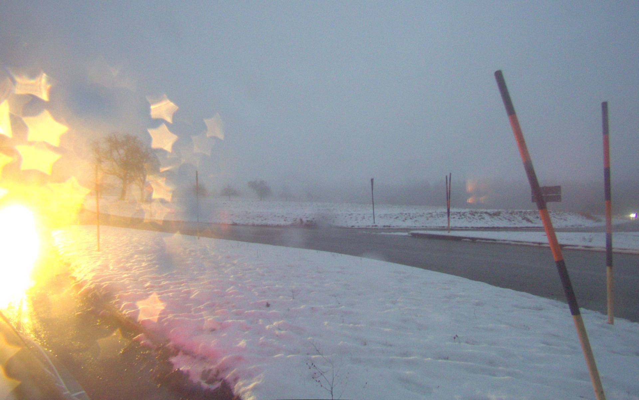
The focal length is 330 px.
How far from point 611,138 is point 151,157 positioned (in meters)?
45.6

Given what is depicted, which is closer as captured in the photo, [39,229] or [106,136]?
[39,229]

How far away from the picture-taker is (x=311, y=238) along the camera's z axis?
12.7 metres

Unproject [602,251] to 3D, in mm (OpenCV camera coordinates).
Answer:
(8331, 1490, 9618)

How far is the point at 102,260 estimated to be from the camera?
7.57 m

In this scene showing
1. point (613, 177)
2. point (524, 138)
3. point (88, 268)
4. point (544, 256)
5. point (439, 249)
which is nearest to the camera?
point (524, 138)

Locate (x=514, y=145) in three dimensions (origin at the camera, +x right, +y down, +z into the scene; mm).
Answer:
(1367, -353, 2270)

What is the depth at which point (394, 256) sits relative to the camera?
8767 millimetres

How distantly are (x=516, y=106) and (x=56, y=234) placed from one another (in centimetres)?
1790

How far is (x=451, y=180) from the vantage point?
12818 mm

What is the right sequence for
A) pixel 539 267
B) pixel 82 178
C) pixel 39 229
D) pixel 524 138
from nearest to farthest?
pixel 524 138, pixel 539 267, pixel 39 229, pixel 82 178

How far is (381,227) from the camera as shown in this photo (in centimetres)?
1962

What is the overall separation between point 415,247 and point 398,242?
53.0 inches

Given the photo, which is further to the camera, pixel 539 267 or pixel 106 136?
pixel 106 136

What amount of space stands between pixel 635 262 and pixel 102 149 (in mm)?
54982

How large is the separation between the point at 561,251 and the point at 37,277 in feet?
44.6

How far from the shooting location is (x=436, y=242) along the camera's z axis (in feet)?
37.0

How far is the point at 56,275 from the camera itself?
6899mm

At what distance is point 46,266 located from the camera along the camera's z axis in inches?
308

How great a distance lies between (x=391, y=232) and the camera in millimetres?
16132

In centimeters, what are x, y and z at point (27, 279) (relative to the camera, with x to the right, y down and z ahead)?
(-573, 155, 663)

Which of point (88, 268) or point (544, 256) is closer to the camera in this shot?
point (88, 268)

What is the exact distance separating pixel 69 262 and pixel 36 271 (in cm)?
86
